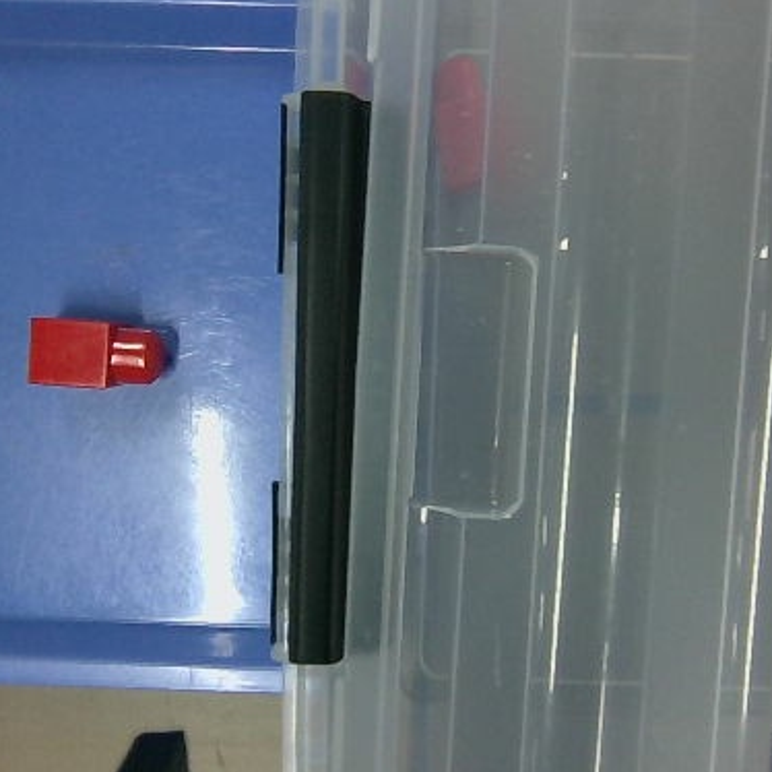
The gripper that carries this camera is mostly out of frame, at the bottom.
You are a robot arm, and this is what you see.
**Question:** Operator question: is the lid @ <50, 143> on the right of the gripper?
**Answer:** No

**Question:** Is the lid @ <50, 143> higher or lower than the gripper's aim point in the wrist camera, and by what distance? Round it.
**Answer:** Move 15 cm up.

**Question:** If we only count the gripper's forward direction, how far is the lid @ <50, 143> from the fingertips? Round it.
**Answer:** 32 cm.

